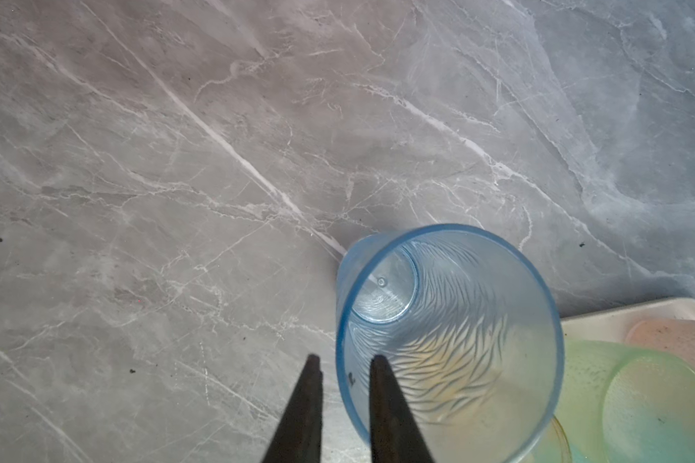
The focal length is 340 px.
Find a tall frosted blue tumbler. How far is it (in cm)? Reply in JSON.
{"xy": [475, 388], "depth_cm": 14.8}
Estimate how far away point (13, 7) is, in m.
0.256
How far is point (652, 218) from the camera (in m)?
0.283
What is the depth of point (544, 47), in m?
0.291
